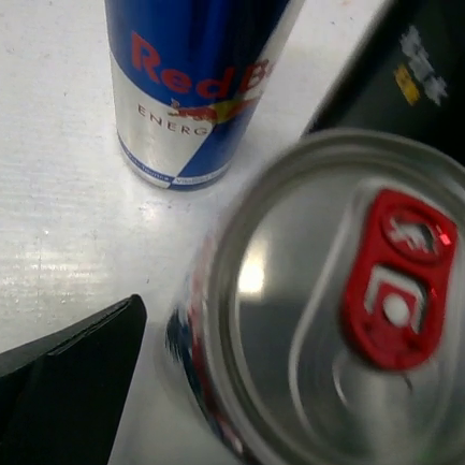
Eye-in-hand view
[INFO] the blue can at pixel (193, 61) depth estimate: 109 mm
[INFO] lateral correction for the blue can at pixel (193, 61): 16 mm to the left
